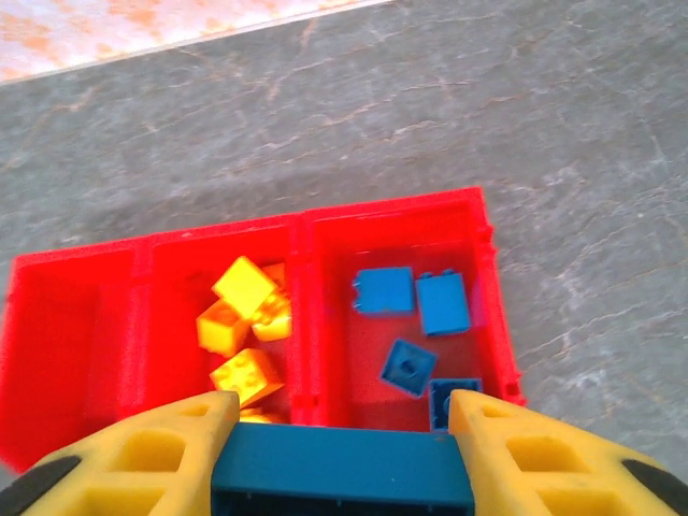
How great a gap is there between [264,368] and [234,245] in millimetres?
95

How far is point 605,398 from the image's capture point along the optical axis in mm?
286

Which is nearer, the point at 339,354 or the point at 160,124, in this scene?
the point at 339,354

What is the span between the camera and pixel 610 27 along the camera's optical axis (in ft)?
1.182

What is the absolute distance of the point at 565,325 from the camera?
11.96 inches

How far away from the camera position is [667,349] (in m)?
0.286

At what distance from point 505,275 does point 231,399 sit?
277 millimetres

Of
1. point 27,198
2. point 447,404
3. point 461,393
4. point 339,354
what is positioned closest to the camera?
point 461,393

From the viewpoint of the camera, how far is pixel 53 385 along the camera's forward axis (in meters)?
0.343

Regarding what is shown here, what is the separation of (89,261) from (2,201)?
234mm

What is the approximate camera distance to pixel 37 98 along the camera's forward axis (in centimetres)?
49.7

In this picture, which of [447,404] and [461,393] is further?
[447,404]

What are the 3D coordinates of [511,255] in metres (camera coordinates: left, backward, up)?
(-0.126, -0.326, -0.001)

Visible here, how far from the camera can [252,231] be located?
29.1 cm

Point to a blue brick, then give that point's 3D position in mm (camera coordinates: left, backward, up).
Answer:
(342, 468), at (1, -74, -38)

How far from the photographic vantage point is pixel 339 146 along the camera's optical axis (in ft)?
1.267

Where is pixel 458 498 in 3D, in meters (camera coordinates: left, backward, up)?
(-0.019, -0.071, -0.042)

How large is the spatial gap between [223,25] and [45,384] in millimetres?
395
